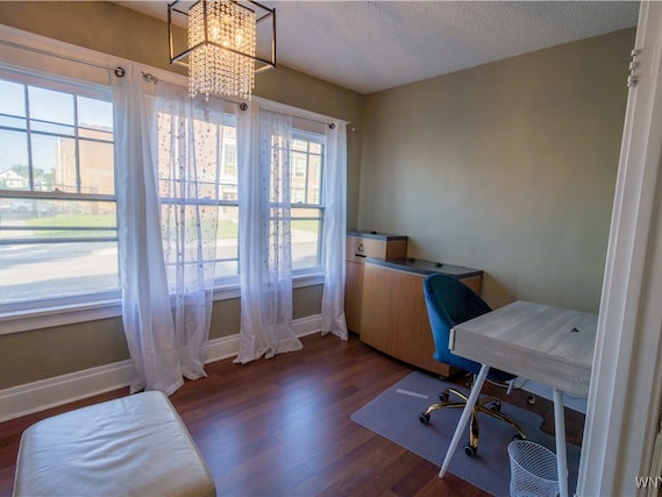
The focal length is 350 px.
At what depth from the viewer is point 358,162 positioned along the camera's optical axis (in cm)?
396

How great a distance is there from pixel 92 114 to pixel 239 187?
108 cm

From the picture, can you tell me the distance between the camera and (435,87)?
325 cm

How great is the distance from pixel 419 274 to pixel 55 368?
2.62 m

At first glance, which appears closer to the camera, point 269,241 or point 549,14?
point 549,14

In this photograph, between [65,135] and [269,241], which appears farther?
[269,241]

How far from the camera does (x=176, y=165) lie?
251 centimetres

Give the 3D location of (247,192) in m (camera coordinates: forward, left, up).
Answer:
(2.93, 0.70, 0.47)

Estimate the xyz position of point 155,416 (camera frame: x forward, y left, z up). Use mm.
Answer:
(1439, 721, -687)

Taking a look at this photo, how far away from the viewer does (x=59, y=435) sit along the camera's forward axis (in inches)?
51.2

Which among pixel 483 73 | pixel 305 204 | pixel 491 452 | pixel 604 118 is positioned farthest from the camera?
pixel 305 204

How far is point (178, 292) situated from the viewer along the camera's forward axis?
261 cm

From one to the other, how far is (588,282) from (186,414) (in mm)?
2861

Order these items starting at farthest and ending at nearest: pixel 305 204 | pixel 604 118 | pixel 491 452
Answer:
pixel 305 204 → pixel 604 118 → pixel 491 452

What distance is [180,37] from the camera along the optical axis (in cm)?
254

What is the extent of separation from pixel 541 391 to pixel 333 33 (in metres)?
3.05

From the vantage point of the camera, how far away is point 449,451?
1.75 meters

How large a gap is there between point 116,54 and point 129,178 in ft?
2.63

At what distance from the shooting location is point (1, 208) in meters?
2.04

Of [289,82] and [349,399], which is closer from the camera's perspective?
[349,399]

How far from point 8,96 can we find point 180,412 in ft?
6.97

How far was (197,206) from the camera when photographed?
8.64ft

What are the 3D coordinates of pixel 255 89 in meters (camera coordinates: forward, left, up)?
(2.94, 0.63, 1.34)
